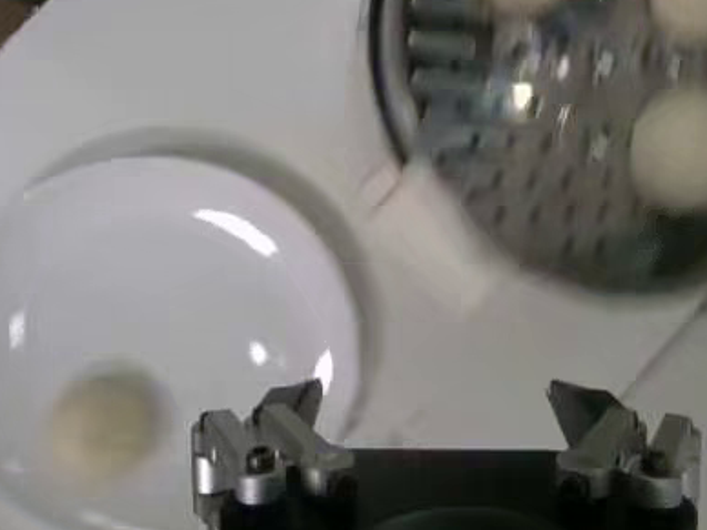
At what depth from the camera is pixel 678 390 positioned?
0.533m

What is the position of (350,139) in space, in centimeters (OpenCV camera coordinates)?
(-0.1, -10.6, 50.2)

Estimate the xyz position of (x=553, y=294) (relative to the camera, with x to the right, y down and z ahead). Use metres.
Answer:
(0.189, 0.027, 0.549)

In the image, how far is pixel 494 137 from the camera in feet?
1.144

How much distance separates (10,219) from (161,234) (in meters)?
0.108

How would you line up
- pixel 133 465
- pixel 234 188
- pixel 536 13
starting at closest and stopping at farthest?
pixel 536 13
pixel 234 188
pixel 133 465

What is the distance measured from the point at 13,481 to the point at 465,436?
379mm

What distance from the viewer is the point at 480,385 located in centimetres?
55.6

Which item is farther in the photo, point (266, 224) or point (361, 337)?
point (361, 337)

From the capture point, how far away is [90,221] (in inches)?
18.88

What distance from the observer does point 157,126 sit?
1.586ft

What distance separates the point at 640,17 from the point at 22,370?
0.517 metres

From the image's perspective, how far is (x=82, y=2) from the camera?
0.462m

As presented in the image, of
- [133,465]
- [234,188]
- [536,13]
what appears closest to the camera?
[536,13]

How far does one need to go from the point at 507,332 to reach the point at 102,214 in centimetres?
35.9

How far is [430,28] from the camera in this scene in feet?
1.071

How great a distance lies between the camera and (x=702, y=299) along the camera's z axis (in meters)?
0.571

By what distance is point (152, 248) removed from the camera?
493 millimetres

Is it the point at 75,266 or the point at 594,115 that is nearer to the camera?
the point at 594,115

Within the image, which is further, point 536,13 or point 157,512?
point 157,512

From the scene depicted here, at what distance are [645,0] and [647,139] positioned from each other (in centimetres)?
8.4

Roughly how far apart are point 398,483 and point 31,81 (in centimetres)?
44.9

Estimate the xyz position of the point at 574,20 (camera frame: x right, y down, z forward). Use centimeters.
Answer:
(13.2, -14.6, 34.1)
